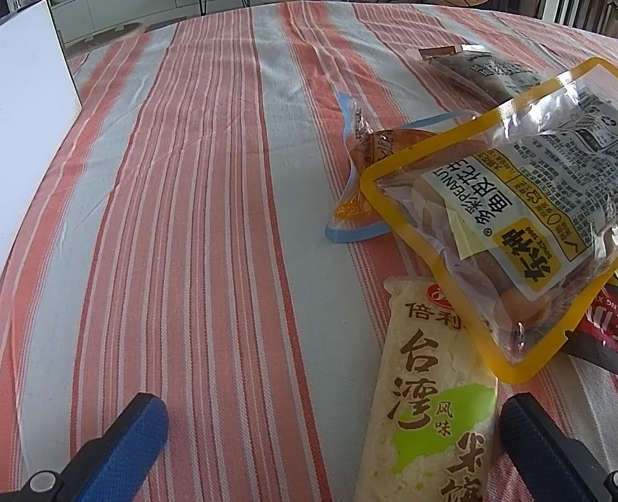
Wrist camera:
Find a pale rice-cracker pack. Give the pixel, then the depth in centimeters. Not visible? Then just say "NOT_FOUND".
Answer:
(421, 431), 8.9 cm
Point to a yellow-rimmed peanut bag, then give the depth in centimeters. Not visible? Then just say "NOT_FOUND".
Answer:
(548, 204), 10.8 cm
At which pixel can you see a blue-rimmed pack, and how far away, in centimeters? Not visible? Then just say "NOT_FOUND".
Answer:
(356, 210), 15.1 cm
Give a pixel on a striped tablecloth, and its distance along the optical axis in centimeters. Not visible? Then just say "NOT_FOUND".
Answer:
(198, 229), 16.2 cm
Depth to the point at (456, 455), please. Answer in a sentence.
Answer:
The distance between the camera and the point at (456, 455) comes out to 8.4 cm.
